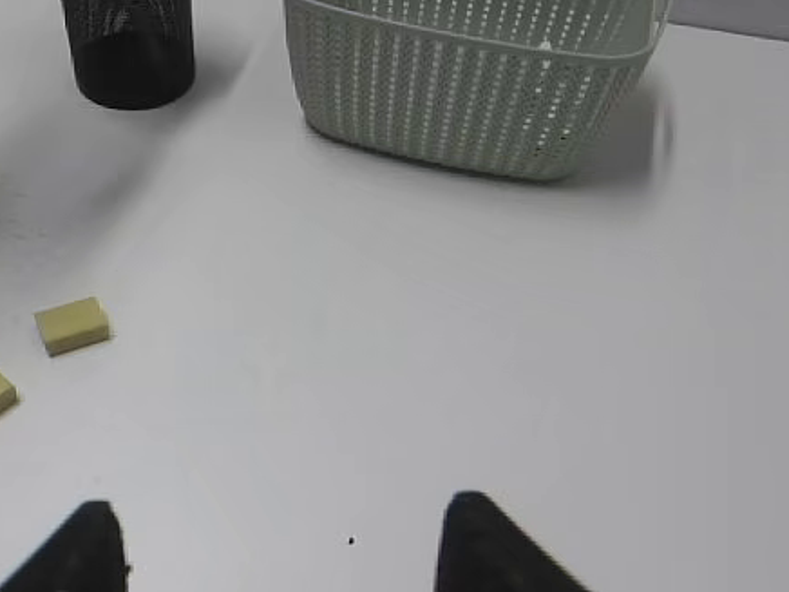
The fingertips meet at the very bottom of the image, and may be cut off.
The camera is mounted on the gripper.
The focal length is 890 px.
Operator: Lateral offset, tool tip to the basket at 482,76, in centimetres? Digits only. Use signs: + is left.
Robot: -10.7
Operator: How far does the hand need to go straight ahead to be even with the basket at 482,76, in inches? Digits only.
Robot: 14.8
